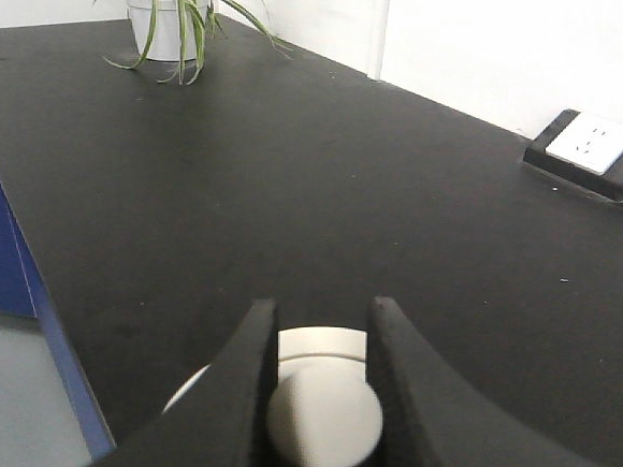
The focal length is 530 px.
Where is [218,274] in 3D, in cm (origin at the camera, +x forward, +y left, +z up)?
(52.8, 9.1, -4.0)

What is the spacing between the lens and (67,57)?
3.679 feet

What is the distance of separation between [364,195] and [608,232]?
292 mm

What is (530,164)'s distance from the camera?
30.82 inches

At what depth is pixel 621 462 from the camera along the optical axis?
14.80 inches

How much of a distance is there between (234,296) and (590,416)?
30.6 centimetres

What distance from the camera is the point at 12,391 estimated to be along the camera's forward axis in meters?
1.323

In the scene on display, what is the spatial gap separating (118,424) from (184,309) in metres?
0.122

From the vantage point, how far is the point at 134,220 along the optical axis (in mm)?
602

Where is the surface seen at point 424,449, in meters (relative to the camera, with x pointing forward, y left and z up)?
(0.072, -0.015, -0.028)

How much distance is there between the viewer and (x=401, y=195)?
2.250 ft

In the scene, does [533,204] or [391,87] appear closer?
[533,204]

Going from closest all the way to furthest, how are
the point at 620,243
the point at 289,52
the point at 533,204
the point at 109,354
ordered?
the point at 109,354, the point at 620,243, the point at 533,204, the point at 289,52

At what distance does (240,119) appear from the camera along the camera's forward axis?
2.887ft

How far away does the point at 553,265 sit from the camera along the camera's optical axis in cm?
57.2

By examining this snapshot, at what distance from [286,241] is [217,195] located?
0.130 metres

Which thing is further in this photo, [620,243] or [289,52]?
[289,52]

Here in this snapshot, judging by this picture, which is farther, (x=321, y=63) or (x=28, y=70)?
(x=321, y=63)

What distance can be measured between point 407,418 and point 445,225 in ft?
1.852

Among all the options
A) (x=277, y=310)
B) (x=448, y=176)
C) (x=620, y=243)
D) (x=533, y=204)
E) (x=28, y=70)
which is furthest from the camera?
(x=28, y=70)

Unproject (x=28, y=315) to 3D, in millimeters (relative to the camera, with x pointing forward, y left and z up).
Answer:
(1457, 756, -217)

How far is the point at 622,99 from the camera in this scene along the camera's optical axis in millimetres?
738

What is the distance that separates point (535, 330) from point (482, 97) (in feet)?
1.837
